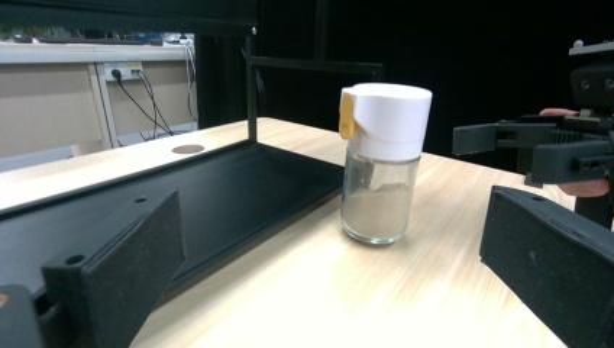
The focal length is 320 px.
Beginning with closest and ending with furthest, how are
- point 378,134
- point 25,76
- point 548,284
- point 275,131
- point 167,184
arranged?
point 548,284
point 378,134
point 167,184
point 275,131
point 25,76

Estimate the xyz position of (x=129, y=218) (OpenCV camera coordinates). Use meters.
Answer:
(-0.042, 0.010, 0.074)

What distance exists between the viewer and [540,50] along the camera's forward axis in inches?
34.79

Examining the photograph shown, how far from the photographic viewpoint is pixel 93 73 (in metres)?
1.394

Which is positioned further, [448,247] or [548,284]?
[448,247]

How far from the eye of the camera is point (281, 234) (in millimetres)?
290

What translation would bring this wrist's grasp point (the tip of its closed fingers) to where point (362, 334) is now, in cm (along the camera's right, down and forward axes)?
(2.5, 9.1, 7.9)

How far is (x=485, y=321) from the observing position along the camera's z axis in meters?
0.203

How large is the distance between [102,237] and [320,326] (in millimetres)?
164

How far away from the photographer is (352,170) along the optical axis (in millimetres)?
256

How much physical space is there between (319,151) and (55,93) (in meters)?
1.381

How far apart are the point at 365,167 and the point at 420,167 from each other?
0.780 feet

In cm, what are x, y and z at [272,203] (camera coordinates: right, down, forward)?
(-3.5, 3.0, 32.0)

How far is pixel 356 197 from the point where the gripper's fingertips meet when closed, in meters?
0.153

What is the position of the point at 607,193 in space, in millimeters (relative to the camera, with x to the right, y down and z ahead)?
(236, 15, 246)

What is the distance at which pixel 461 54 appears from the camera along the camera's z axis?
1004 millimetres

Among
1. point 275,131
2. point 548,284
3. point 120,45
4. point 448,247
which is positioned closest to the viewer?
point 548,284

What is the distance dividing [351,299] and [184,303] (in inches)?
4.48

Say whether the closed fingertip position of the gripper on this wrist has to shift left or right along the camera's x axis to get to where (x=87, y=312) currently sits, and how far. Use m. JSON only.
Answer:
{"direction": "left", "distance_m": 0.049}

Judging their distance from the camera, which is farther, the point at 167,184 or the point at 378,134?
the point at 167,184

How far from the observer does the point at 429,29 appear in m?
1.045

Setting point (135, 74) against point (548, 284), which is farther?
point (135, 74)

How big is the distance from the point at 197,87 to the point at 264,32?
406mm

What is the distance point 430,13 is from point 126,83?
1379 mm

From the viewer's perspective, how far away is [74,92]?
1366 mm

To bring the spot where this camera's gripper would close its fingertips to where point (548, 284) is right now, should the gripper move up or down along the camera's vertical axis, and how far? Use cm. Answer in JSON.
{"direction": "down", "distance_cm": 1.8}

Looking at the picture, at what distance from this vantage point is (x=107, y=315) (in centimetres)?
6.1
